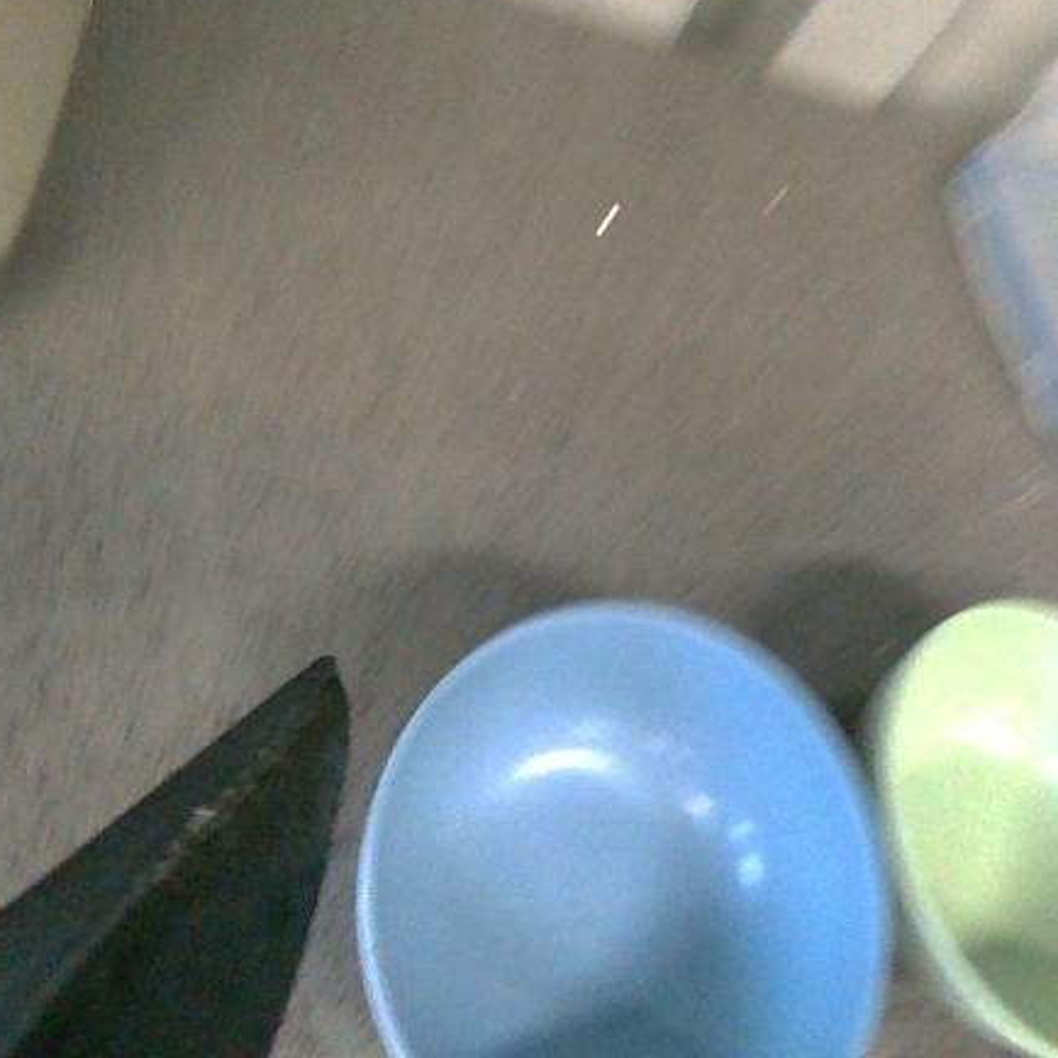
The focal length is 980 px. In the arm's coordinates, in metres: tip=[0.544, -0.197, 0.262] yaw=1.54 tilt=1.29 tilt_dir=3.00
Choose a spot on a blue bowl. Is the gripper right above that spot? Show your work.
Blue bowl: pixel (622, 849)
Going straight down, the gripper lands at: (387, 1039)
Gap right in the picture ≈ 0.071 m
Gap up in the picture ≈ 0.069 m
Picture right, in the arm's axes = (cos(yaw), sin(yaw)) = (cos(1.54), sin(1.54)) = (0.031, 1.000)
Picture up, in the arm's axes = (-sin(yaw), cos(yaw)) = (-1.000, 0.031)
Move = gap right · picture right + gap up · picture up = 0.071 · (0.031, 1.000) + 0.069 · (-1.000, 0.031) = (-0.067, 0.073) m
Target = tip + move = (0.544, -0.197) + (-0.067, 0.073) = (0.477, -0.124) m
Length of the move = √((-0.067)² + 0.073²) = 0.099 m
Lined up (within 0.02 m)? 0.099 ≥ 0.02, so no
